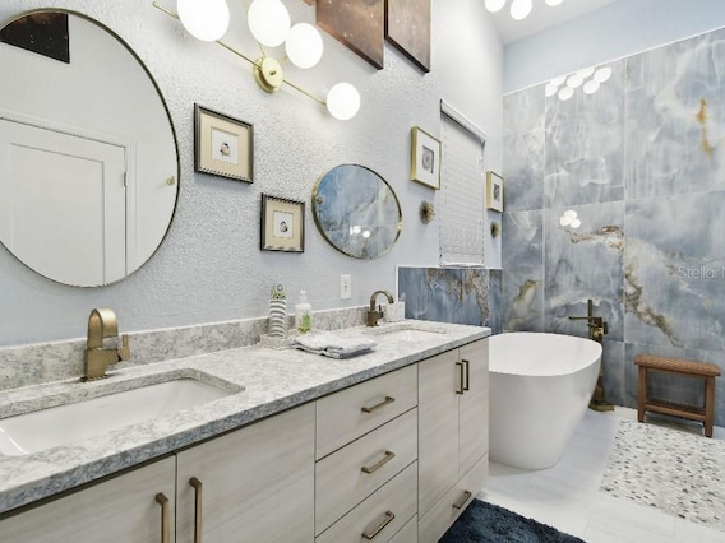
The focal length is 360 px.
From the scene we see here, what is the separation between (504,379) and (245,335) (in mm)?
1503

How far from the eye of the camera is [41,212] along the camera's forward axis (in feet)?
2.92

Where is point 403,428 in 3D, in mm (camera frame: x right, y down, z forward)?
(138, 536, 1240)

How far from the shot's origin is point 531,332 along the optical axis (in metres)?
3.62

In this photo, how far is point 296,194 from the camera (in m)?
1.59

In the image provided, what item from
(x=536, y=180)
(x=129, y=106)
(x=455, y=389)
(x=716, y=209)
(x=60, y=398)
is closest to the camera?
(x=60, y=398)

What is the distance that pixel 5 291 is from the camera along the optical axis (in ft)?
2.78

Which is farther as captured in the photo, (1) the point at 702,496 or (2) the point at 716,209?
(2) the point at 716,209

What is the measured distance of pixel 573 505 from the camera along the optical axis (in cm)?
184

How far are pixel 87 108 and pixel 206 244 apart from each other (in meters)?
0.50

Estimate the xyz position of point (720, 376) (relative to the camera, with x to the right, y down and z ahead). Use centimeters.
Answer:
(262, 77, 279)

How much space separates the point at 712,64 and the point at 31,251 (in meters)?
4.24

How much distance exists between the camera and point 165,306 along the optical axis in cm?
114

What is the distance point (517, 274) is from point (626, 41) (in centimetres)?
215

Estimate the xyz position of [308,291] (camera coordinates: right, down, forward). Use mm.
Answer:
(-252, 90, 1650)

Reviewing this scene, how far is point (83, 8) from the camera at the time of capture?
0.97m

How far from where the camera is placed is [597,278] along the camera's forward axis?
10.8ft

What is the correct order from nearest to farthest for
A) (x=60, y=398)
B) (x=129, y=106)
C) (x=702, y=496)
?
1. (x=60, y=398)
2. (x=129, y=106)
3. (x=702, y=496)

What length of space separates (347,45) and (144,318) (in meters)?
1.60

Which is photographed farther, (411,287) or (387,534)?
(411,287)

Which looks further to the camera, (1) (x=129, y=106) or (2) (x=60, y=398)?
(1) (x=129, y=106)

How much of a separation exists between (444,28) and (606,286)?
250 centimetres

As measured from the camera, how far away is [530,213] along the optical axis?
364 cm
